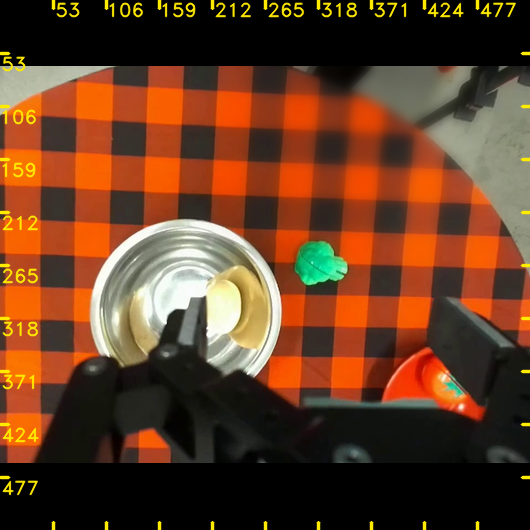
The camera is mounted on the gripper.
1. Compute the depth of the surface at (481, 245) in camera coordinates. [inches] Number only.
21.3
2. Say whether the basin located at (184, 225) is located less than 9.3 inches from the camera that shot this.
no
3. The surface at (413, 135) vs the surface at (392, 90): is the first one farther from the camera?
no
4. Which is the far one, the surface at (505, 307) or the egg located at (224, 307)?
surface at (505, 307)
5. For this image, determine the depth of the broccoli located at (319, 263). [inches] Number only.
18.8
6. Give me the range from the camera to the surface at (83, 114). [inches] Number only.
18.6
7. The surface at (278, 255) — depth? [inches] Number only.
20.2
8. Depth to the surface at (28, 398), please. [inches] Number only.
19.5
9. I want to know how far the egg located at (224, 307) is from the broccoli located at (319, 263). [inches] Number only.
4.8
